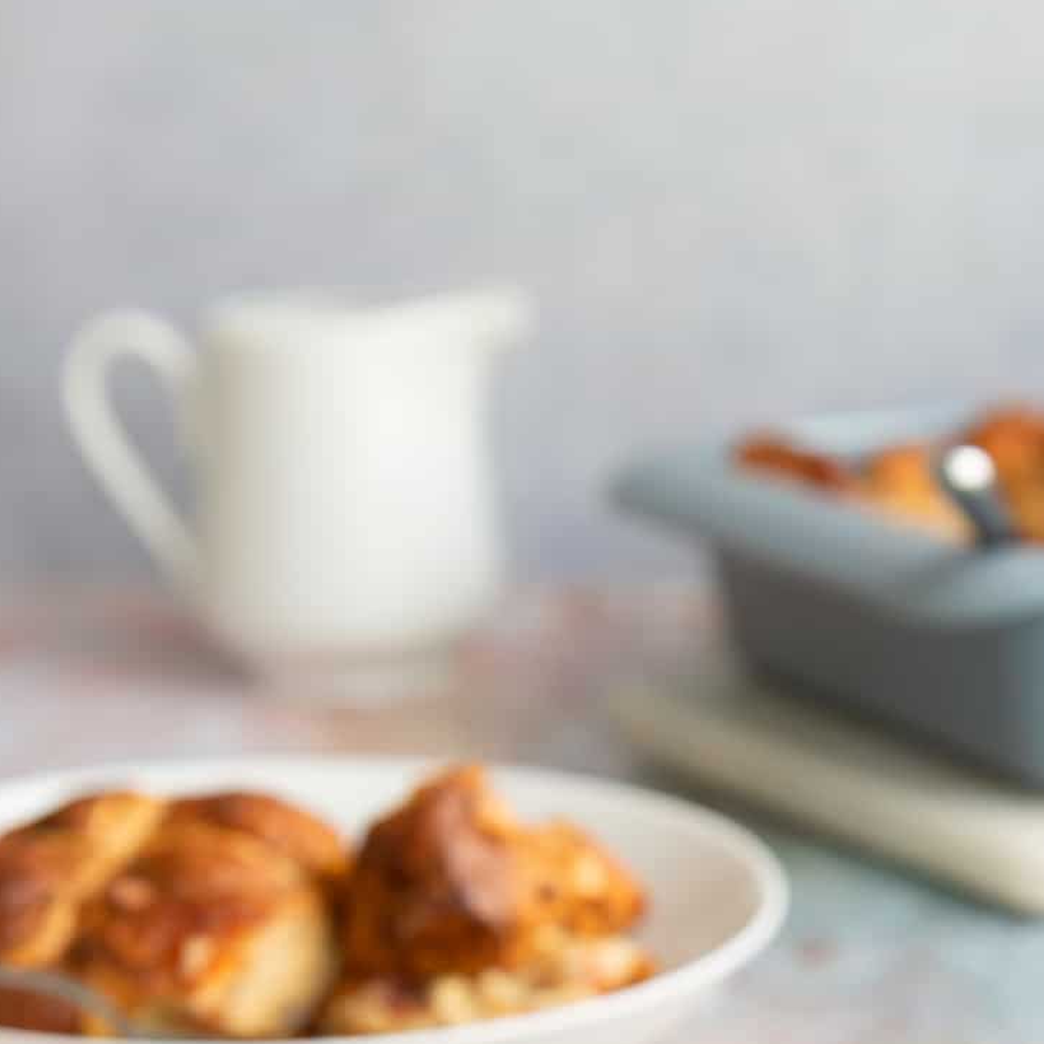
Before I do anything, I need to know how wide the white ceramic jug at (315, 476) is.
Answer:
Looks like 11.4cm.
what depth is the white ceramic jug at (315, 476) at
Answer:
Estimated at 111.4cm.
